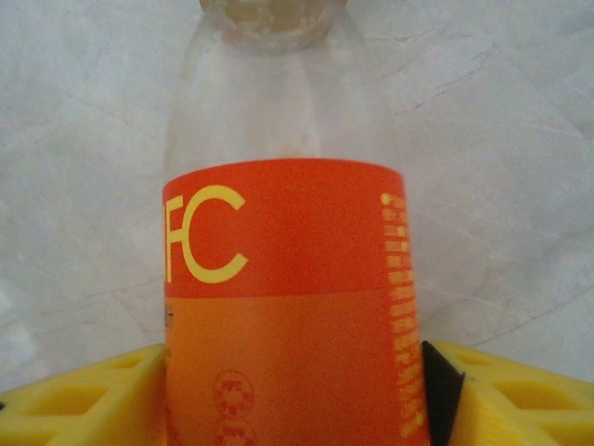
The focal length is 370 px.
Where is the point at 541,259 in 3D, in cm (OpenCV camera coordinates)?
(7.6, 1.1, 11.0)

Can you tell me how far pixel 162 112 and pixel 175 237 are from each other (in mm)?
79

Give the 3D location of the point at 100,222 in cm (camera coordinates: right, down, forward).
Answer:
(-6.8, -0.1, 12.9)

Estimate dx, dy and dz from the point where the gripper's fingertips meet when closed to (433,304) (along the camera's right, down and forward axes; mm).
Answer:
(42, -10, 20)

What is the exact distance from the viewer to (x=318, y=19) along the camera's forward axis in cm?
12.3

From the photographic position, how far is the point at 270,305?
2.36 inches

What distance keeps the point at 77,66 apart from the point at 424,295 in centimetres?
14.9

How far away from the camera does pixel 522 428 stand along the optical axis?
0.054 m

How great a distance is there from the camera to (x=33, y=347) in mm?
128

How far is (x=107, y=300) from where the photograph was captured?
127 millimetres

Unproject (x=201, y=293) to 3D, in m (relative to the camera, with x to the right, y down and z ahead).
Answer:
(-0.016, 0.012, 0.063)

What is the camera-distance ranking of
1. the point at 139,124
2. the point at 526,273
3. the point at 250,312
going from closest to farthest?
the point at 250,312
the point at 526,273
the point at 139,124

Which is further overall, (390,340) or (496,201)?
(496,201)

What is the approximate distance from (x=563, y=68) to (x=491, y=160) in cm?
3.7

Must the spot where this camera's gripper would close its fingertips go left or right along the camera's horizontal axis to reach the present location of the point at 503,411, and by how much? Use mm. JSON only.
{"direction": "right", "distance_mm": 33}

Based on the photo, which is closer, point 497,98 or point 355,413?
point 355,413

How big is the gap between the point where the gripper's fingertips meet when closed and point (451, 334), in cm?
5.1

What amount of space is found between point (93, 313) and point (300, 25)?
123 mm

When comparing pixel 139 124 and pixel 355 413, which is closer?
pixel 355 413

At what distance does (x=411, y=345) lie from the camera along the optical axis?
70 mm

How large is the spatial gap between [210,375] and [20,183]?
0.398 feet

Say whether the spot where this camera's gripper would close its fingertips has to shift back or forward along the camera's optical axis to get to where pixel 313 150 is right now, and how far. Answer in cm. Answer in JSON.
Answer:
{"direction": "forward", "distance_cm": 2.9}

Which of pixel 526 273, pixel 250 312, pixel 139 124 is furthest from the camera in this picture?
pixel 139 124

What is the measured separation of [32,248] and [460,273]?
0.149 metres

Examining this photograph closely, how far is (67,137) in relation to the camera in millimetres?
134

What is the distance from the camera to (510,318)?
11.0 centimetres

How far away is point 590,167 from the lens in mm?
110
